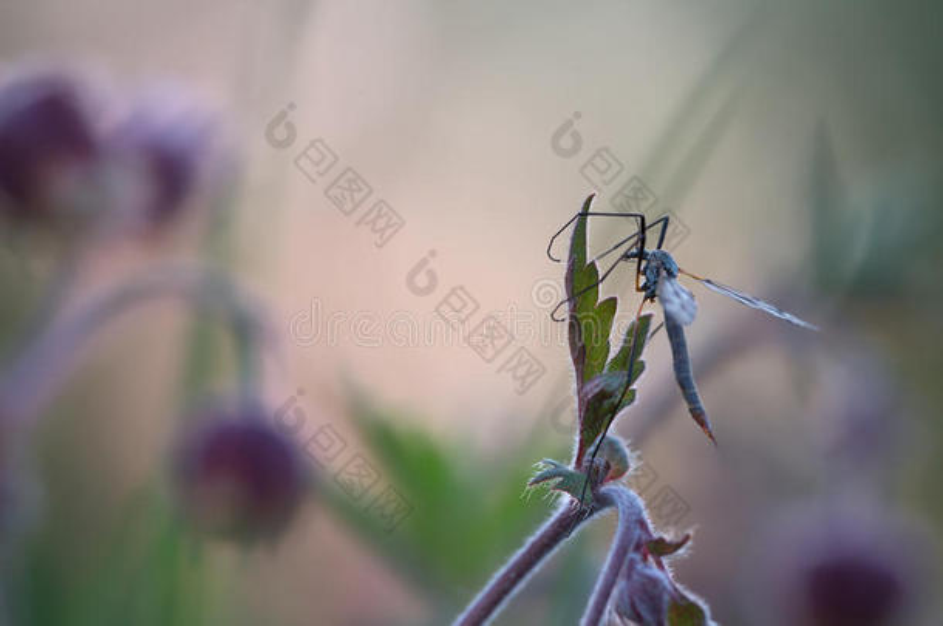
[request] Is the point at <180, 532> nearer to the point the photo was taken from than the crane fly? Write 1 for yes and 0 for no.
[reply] 0
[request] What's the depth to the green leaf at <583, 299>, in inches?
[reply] 4.9 inches
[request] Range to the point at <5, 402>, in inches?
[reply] 7.3 inches
